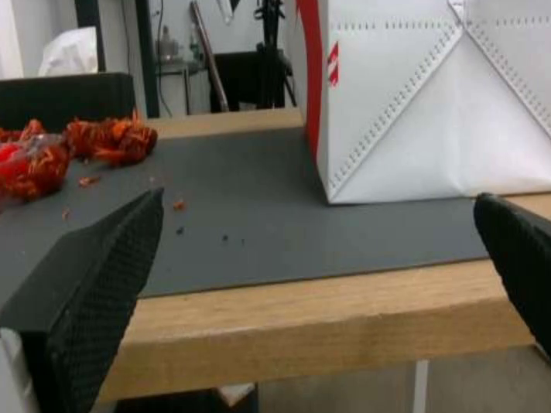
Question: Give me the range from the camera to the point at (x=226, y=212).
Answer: approx. 11.4 inches

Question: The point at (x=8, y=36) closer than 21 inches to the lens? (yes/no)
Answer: no

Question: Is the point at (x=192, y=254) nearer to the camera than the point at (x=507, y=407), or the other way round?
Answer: the point at (x=192, y=254)

